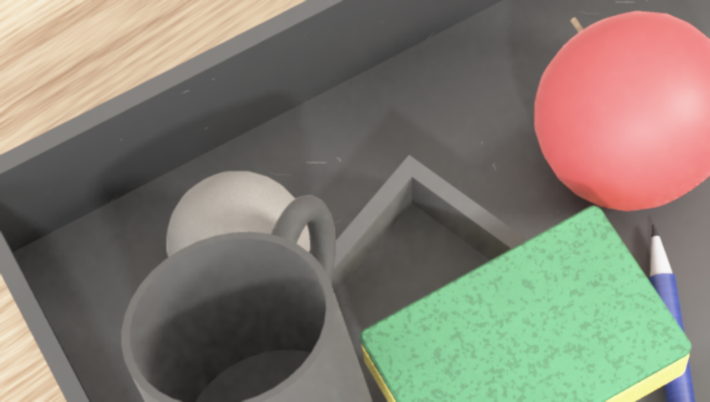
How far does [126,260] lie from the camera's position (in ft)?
2.59

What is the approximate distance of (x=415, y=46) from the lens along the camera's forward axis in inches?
32.39

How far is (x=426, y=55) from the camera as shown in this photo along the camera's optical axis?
2.693 feet

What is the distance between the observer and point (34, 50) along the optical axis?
32.67 inches

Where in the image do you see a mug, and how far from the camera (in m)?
[245, 319], 0.718 m

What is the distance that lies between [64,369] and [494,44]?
244 mm

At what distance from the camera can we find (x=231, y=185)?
0.74 m

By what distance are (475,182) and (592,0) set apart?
0.10 meters

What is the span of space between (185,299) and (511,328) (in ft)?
0.40

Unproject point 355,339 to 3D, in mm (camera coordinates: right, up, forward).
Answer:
(0, -56, 771)

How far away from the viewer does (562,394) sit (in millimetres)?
700

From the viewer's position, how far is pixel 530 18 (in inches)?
32.54

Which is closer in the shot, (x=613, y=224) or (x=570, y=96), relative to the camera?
(x=570, y=96)

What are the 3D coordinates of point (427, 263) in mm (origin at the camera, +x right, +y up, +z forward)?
(30, -25, 782)

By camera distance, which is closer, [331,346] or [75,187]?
[331,346]

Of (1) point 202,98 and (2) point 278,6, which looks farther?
(2) point 278,6

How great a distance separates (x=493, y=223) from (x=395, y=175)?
0.144 ft

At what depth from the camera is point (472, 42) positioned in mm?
823
